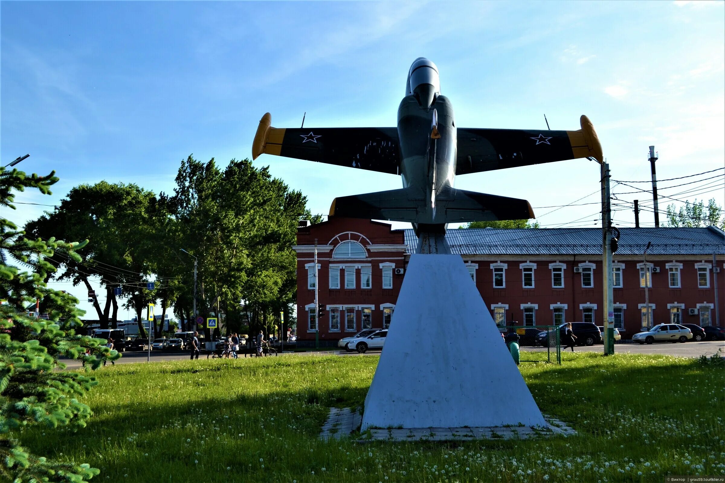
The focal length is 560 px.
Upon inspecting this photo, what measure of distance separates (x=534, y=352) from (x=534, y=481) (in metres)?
23.9

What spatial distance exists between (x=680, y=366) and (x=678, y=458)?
1125 cm

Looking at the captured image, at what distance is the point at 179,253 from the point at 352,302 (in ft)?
46.3

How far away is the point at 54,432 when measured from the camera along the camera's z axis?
348 inches

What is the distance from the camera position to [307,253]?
44.8m

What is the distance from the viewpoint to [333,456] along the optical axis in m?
6.82

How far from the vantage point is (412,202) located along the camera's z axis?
11.0 meters

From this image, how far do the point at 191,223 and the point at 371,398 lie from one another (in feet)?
115

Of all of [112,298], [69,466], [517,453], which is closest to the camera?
[69,466]

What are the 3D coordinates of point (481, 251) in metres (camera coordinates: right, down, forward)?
(9.60, 0.79, 45.56)

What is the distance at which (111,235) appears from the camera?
1821 inches

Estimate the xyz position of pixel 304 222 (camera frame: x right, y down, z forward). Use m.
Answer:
(-4.73, -1.57, 46.19)

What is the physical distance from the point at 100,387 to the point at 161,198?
33255 mm

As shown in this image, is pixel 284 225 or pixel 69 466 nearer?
pixel 69 466

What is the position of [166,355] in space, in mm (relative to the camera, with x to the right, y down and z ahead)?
(-13755, 7994, 39562)

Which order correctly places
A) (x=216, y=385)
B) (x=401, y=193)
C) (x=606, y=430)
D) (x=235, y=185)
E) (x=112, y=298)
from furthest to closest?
(x=112, y=298) > (x=235, y=185) > (x=216, y=385) > (x=401, y=193) > (x=606, y=430)

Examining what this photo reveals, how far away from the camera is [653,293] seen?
45.3 m

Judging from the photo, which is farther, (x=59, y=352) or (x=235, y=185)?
(x=235, y=185)

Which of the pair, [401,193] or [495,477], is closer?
[495,477]

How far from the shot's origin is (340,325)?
1764 inches

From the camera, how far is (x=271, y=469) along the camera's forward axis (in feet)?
21.2

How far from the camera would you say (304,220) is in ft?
152

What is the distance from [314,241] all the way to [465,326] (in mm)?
35526
